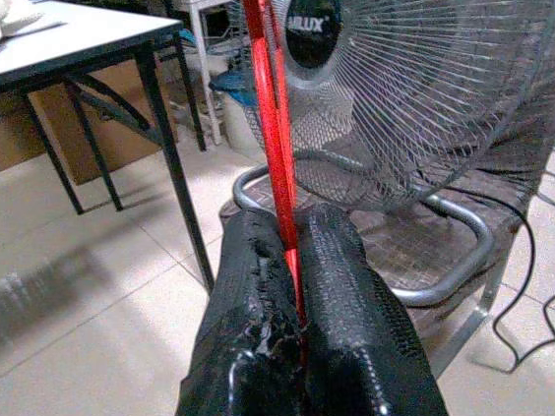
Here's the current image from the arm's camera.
What is the depth value of the point at (443, 204)? -> Around 0.644 meters
Compute the depth of the point at (475, 29) in camera coordinates. -> Around 0.346 meters
Which one is closer up, the point at (3, 411) or the point at (273, 272)? -> The point at (273, 272)
depth from camera for the point at (304, 179) -> Around 0.573 meters
In terms of depth, which comes first from the camera: the point at (5, 44) or the point at (15, 404)? -> The point at (5, 44)
